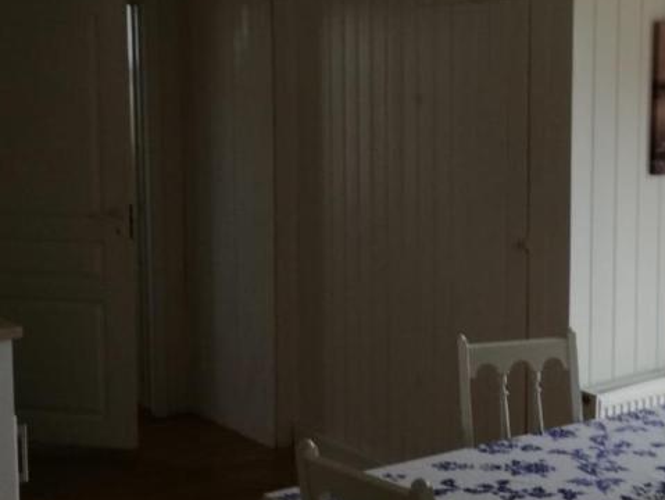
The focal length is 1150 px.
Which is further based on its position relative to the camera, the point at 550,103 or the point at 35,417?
the point at 35,417

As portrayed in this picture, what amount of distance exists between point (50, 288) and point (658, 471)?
11.4ft

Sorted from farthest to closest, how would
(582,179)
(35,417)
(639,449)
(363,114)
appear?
(35,417), (363,114), (582,179), (639,449)

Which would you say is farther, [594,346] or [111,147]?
[111,147]

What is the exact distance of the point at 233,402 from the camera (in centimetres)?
547

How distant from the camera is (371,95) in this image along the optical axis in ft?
14.4

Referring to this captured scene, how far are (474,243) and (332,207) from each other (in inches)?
36.1

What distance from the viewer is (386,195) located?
14.2 feet

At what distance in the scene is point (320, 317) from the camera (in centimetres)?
480

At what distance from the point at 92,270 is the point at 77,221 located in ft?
0.72

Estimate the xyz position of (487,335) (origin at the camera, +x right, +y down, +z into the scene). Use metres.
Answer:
(0.53, 0.29, 3.89)

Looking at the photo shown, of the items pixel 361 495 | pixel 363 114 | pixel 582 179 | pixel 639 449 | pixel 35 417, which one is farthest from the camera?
pixel 35 417

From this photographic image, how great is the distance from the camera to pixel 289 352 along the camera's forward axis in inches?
198

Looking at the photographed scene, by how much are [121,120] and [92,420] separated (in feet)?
4.29

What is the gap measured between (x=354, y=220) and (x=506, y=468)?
7.41 ft

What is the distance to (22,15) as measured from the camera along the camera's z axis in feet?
16.4

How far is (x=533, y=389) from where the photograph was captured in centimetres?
280

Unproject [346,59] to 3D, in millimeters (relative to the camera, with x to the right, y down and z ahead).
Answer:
(56, -749, 4522)

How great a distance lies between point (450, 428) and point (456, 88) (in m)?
1.21

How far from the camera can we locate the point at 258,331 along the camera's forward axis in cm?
518

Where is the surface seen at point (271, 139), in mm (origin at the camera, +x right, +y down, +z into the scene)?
(-257, -475, 4997)

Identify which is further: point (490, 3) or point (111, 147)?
point (111, 147)

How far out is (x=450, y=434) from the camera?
4091 millimetres
